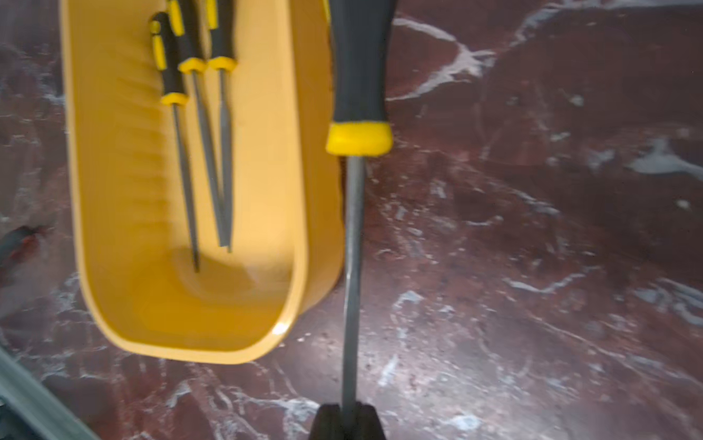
I need to know which of the spot at pixel x=237, y=294 and the spot at pixel x=614, y=194 is farther from the camera.
The spot at pixel x=237, y=294

Please identify which of the spot at pixel x=52, y=268 and the spot at pixel x=510, y=370 is nearest the camera.
The spot at pixel x=510, y=370

If you stretched a string from the spot at pixel x=135, y=158 straight to the spot at pixel x=52, y=268, how long would it be, in centimeters? Round it. Don't use digits.
Twenty centimetres

What's the distance to the spot at pixel x=238, y=286 from the camera position, in centimeters? Round it. Don't use digits.
Twenty-four centimetres

Estimate the distance between the camera and the spot at pixel x=104, y=155. (Unit: centimeters) Round it. Don't use digits.
Twenty-three centimetres

Give the depth of the spot at pixel x=135, y=158 relative to the camera. (Unit: centimeters) Round it. Don't use digits.
Twenty-five centimetres

I want to know how far the spot at pixel x=237, y=294 is from the spot at pixel x=104, y=155. (Unit: centimeters) Round it. Don't use digits.
Twelve centimetres

Please determine how far apart the spot at pixel x=238, y=286 and the spot at pixel x=510, y=370 are. (Unit: centimeters) Round it. Don't use digits.
Seventeen centimetres

